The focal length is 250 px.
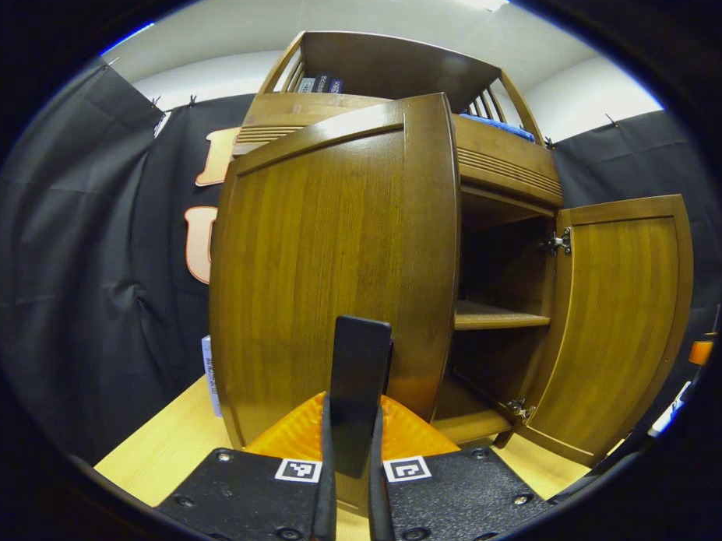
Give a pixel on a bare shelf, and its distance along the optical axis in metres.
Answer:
(497, 319), 0.371 metres

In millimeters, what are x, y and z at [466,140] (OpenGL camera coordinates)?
(171, 236, -323)

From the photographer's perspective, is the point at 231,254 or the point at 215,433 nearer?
the point at 231,254

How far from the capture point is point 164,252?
2.552 ft

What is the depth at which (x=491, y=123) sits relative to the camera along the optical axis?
0.361 meters

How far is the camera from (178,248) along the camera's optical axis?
78.8cm

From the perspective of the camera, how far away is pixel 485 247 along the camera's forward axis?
0.607m

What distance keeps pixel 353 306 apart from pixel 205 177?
0.974m

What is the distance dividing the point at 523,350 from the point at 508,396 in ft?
0.443

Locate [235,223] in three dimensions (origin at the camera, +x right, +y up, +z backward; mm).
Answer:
(-142, 61, -254)

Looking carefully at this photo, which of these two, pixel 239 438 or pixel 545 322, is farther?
pixel 545 322

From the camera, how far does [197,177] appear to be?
0.780 metres

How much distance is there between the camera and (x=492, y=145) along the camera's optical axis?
0.328 m

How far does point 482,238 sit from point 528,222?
0.626 ft

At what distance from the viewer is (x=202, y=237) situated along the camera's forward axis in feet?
2.595

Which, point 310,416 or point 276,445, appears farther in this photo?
point 310,416

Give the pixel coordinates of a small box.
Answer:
[209,376]

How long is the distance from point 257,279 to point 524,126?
0.629 metres

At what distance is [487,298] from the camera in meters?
0.587
